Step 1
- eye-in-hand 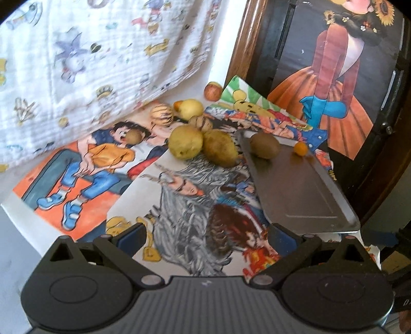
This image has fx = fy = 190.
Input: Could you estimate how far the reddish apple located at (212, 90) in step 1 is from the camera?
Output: approximately 60.7 centimeters
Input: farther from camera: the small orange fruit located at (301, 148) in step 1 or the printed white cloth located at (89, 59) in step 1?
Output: the small orange fruit
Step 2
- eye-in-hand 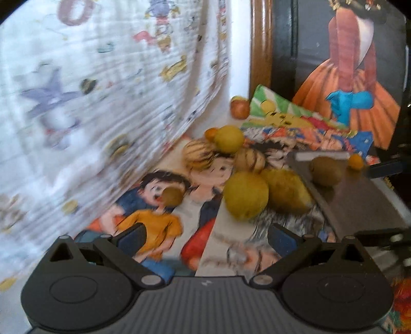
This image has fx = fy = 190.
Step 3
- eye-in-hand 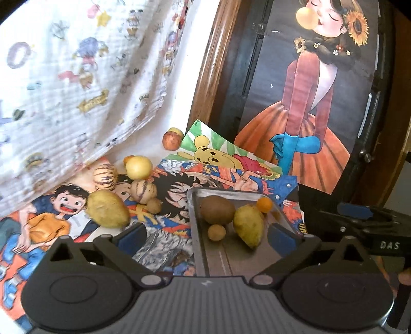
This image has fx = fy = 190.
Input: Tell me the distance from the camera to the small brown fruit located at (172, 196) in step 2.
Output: approximately 24.3 centimeters
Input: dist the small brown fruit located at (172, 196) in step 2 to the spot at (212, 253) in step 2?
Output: approximately 9.2 centimeters
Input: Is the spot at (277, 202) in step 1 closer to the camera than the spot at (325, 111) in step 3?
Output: yep
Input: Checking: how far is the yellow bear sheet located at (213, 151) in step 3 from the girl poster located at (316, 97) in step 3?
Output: approximately 56.4 centimeters
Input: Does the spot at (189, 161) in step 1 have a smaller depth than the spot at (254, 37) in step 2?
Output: yep
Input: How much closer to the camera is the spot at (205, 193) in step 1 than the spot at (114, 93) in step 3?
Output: 5.2 centimeters
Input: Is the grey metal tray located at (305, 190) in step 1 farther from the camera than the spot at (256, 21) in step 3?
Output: nope
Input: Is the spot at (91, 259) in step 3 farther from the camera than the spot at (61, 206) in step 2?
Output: nope
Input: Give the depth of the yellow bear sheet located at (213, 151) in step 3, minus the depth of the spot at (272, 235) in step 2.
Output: 54.4 centimeters
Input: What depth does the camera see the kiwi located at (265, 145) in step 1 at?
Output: approximately 35.7 centimeters
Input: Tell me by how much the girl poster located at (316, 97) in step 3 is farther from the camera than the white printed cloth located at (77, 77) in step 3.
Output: approximately 51.3 centimeters
